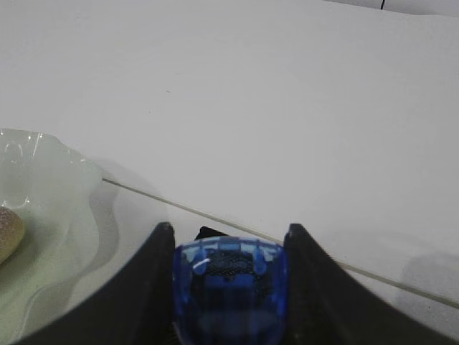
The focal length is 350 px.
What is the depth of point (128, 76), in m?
0.490
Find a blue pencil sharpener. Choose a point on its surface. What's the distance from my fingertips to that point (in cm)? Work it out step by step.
Where the fingertips would meet: at (227, 232), depth ≈ 12.1 cm
Blue pencil sharpener: at (232, 279), depth ≈ 9.6 cm
Forward = object depth - fingertip depth = 9.6 - 12.1 = -2.5 cm
Right of the fingertips ≈ 0.2 cm
Down from the fingertips ≈ 0.7 cm
Straight-line distance = √(forward² + right² + down²) = √((-2.5)² + 0.2² + 0.7²) = 2.6 cm
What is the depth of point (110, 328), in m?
0.063
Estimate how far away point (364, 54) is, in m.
0.536
